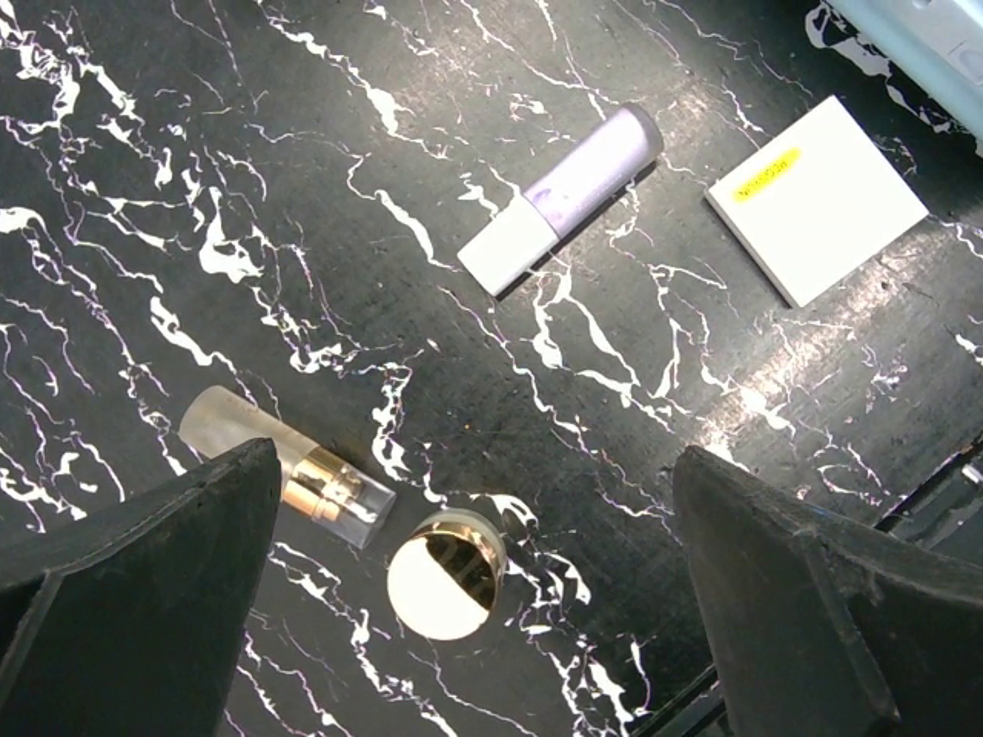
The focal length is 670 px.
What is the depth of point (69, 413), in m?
0.400
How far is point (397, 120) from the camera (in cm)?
36.7
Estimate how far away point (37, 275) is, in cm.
39.8
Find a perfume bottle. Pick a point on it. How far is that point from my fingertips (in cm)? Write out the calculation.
Where the fingertips would meet: pixel (473, 454), depth ≈ 14.9 cm
Perfume bottle: pixel (330, 492), depth ≈ 34.8 cm
Forward = object depth - fingertip depth = 34.8 - 14.9 = 19.9 cm
Right of the fingertips ≈ -7.8 cm
Down from the fingertips ≈ 4.4 cm
Distance = sqrt(forward^2 + right^2 + down^2) = sqrt(19.9^2 + (-7.8)^2 + 4.4^2) = 21.8 cm
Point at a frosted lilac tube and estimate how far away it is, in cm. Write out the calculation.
Position in the image: (616, 152)
Opposite edges: (474, 274), (652, 121)
Size in the image = sqrt((652 - 474)^2 + (274 - 121)^2) = 235 px
True size ≈ 11.5 cm
Depth = focal length * true size / size in the image = 670 * 11.5 / 235 = 32.8 cm
